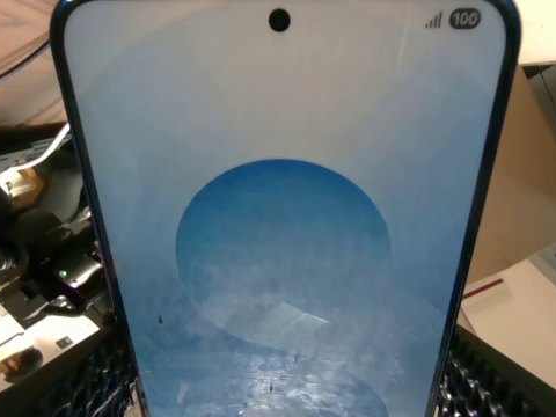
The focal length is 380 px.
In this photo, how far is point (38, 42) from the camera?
13.67 inches

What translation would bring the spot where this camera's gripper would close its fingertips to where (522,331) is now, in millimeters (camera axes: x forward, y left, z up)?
(2310, -1605, -775)

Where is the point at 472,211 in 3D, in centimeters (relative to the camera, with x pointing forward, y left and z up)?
(6.9, -3.6, -0.1)

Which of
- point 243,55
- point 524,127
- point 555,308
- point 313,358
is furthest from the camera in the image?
point 555,308

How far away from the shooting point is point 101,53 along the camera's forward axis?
0.205ft

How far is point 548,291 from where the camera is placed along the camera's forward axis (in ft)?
7.990

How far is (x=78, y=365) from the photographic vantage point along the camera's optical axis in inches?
2.75

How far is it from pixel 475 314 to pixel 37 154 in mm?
2942

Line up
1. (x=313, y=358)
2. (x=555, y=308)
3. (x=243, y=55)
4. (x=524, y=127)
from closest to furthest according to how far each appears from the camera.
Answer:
1. (x=243, y=55)
2. (x=313, y=358)
3. (x=524, y=127)
4. (x=555, y=308)

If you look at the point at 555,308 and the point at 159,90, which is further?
the point at 555,308

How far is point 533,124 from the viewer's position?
0.786 m

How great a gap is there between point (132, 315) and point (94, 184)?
0.031 meters

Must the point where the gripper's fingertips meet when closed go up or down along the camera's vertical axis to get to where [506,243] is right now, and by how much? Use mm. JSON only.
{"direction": "down", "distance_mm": 49}

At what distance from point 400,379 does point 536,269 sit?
10.118 ft

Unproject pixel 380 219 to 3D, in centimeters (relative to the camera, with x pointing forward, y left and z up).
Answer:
(7.1, -2.0, -0.2)

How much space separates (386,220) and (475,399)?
4.0 centimetres

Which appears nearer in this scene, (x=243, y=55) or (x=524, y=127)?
(x=243, y=55)

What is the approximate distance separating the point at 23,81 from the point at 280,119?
44.1 centimetres

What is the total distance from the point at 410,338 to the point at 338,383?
0.067 feet

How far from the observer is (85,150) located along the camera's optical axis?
0.069 metres

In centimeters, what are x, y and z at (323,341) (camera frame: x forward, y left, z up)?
(8.4, -1.0, -3.0)

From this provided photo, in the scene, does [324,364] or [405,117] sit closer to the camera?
[405,117]

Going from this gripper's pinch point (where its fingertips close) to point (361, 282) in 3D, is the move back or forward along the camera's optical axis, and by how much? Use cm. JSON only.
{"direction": "back", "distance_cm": 1.8}

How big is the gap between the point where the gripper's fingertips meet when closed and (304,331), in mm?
15

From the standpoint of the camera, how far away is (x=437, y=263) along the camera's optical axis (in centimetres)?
7.4

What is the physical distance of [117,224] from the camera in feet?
0.246

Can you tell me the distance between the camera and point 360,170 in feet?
0.222
